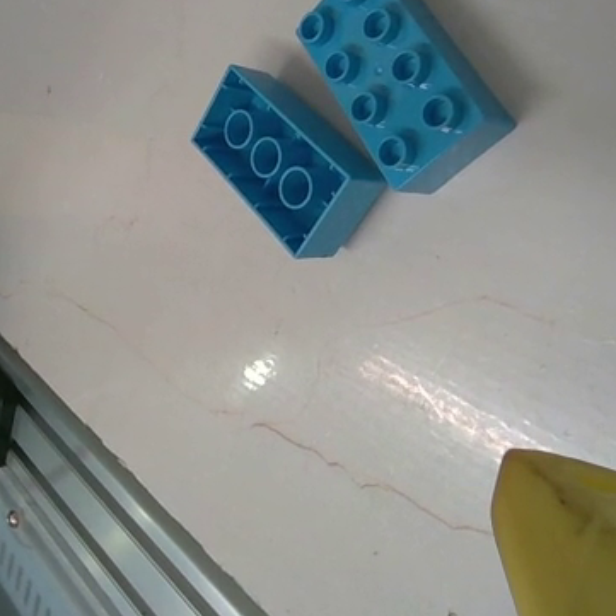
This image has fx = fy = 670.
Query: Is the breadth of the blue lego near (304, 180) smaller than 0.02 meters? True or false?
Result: False.
